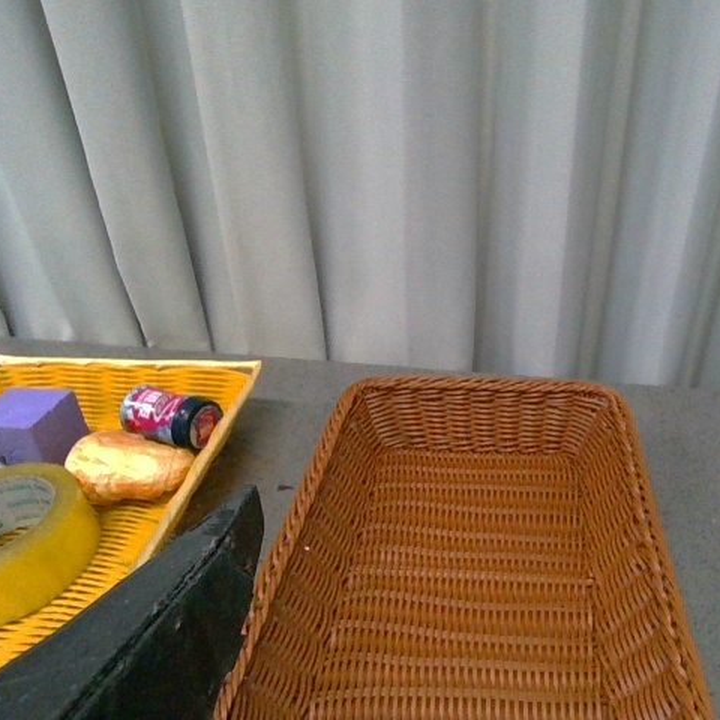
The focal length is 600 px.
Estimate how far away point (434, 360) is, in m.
0.69
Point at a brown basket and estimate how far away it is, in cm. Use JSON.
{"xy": [476, 387], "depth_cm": 52.2}
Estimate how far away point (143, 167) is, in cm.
58.8
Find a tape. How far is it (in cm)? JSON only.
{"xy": [21, 546], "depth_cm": 38.9}
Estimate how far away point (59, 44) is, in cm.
52.3
